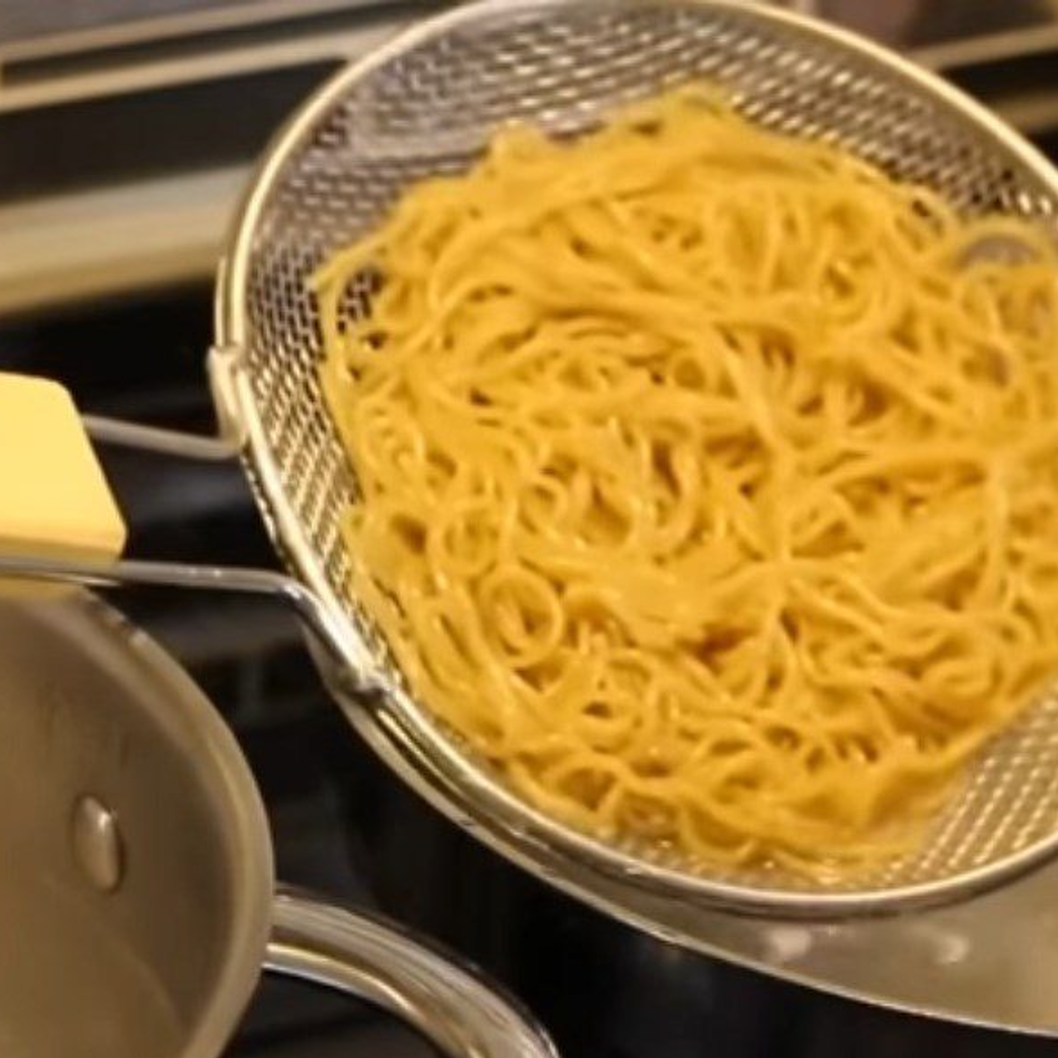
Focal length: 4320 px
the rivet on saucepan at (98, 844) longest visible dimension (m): 0.017
